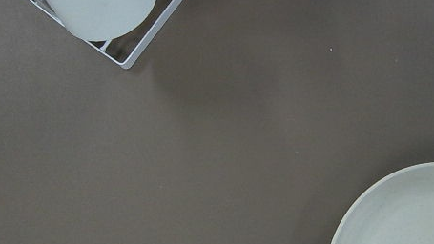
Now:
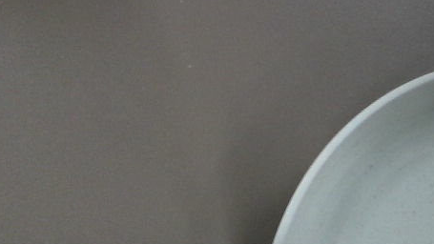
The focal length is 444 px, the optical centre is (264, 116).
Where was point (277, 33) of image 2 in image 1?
[338, 137]
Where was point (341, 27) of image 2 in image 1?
[371, 134]
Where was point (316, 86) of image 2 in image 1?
[356, 164]
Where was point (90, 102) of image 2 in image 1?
[250, 167]
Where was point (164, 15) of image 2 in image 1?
[284, 126]
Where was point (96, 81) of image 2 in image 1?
[253, 158]
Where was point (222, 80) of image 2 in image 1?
[311, 159]
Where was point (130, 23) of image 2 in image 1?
[268, 130]
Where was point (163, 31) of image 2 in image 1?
[284, 134]
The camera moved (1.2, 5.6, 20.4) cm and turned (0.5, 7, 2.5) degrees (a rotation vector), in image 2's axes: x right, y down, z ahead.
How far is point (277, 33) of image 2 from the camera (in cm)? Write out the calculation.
Match in image 1: (338, 137)
Lens distortion: small
Without the rotation = (338, 137) rotated by (-0.5, -7, -2.5) degrees = (284, 139)
Shift in y = 139 - 33 = 106 px
Pixels from centre = 139 - 116 = 23 px
Depth = (focal length · move down - pixels from centre · move ahead) / shift = (444 · 5.6 - 23 · 20.4) / 106 = (2486.4 - 469.2) / 106 = 2017.2 / 106 = 19.0 cm
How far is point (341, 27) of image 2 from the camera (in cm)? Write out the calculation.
Match in image 1: (371, 134)
Lens distortion: small
Without the rotation = (371, 134) rotated by (-0.5, -7, -2.5) degrees = (316, 134)
Shift in y = 134 - 27 = 107 px
Pixels from centre = 134 - 116 = 18 px
Depth = (focal length · move down - pixels from centre · move ahead) / shift = (444 · 5.6 - 18 · 20.4) / 107 = (2486.4 - 367.2) / 107 = 2119.2 / 107 = 19.8 cm
